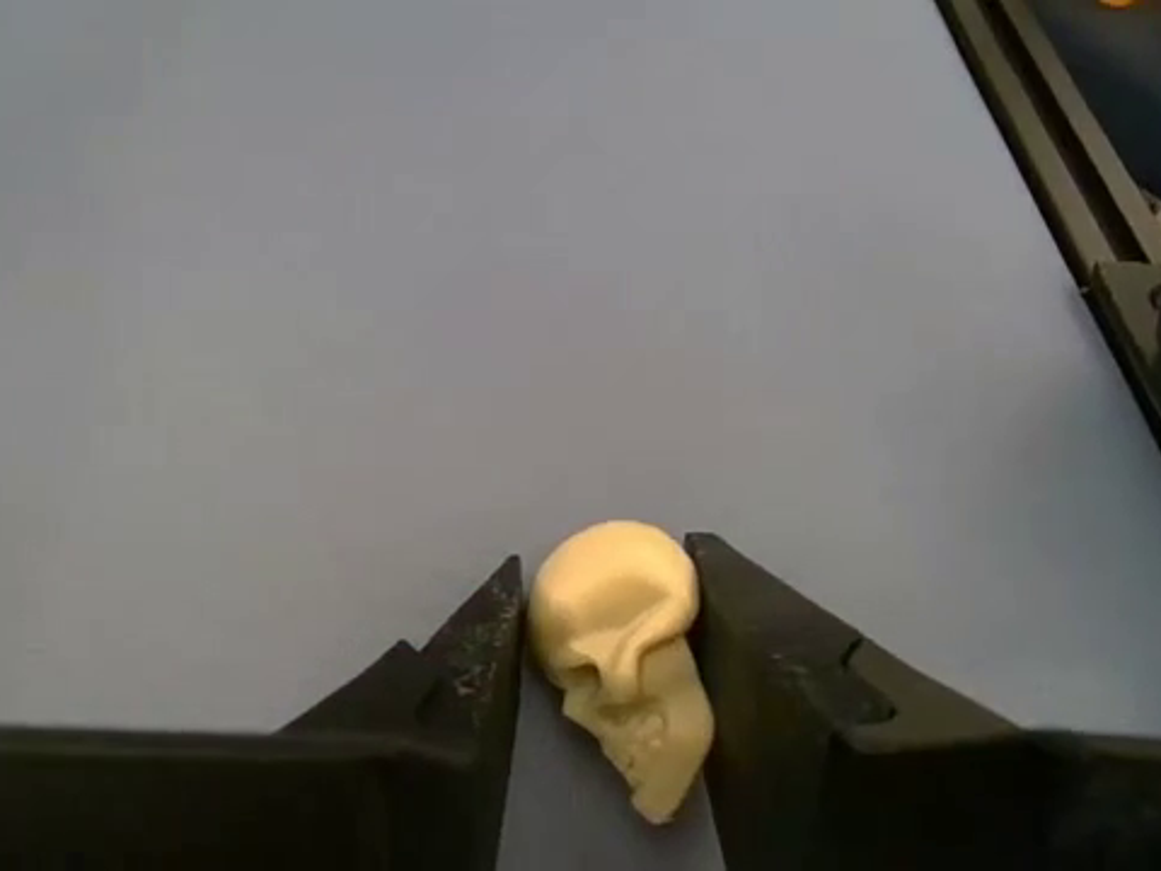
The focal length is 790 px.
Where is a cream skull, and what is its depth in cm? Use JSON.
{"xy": [617, 596], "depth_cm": 9.3}
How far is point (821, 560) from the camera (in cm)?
12.1
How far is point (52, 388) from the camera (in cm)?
12.9
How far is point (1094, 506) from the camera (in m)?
0.128
